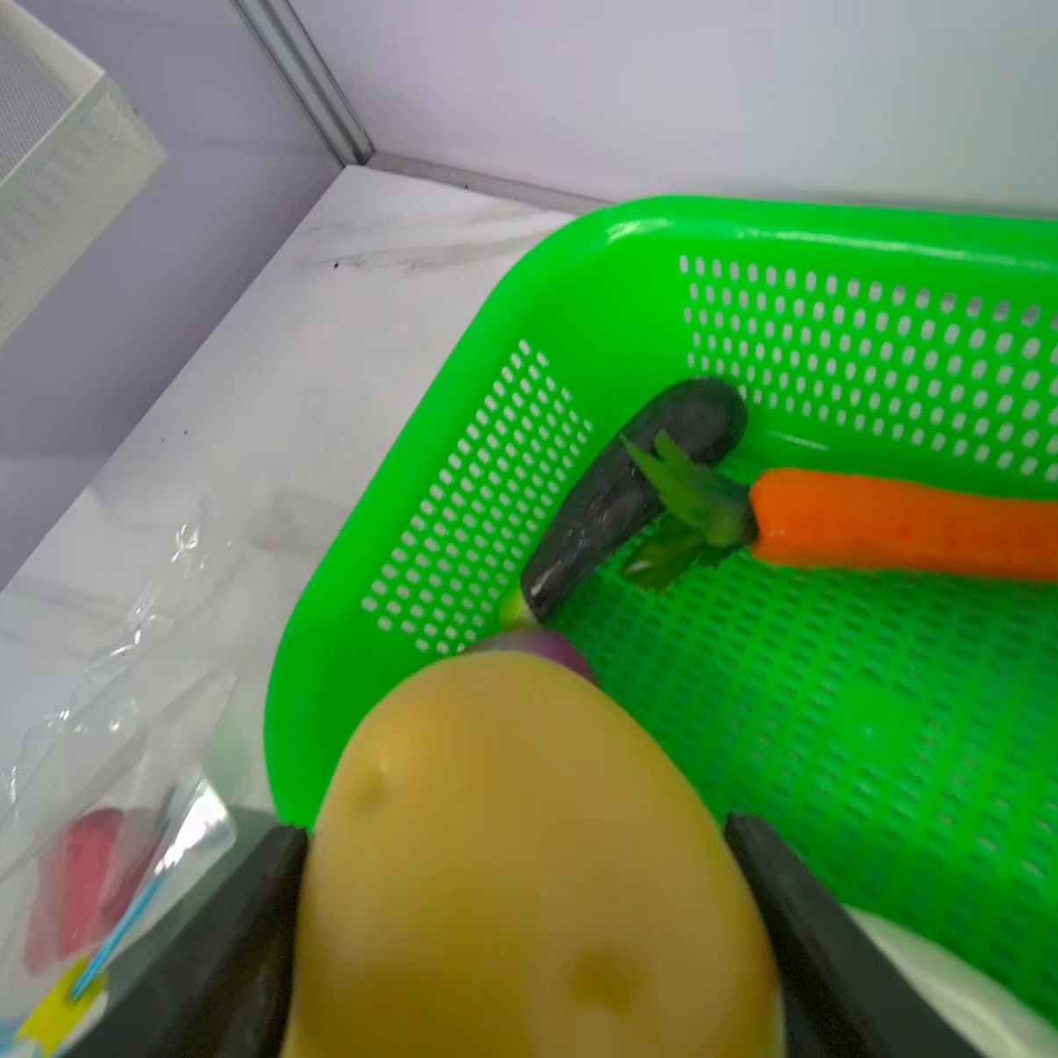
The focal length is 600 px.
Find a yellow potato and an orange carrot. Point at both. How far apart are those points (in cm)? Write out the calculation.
Yellow potato: pixel (529, 912), depth ≈ 6.3 cm
Orange carrot: pixel (829, 519), depth ≈ 22.4 cm
Difference in the image plane ≈ 12.4 cm
Depth difference = 22.4 - 6.3 = 16.1 cm
Distance = sqrt(difference in the image plane^2 + depth difference^2) = sqrt(12.4^2 + 16.1^2) = 20.3 cm
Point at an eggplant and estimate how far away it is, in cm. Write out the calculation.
Location: (611, 504)
Edge pixels: (586, 471), (640, 530)
Apparent size = sqrt((640 - 586)^2 + (530 - 471)^2) = 80 px
True size ≈ 3.4 cm
Distance from the camera = focal length * true size / apparent size = 600 * 3.4 / 80 = 25.5 cm
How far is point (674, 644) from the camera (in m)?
0.262
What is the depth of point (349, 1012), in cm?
6.2
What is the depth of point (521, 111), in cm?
41.6
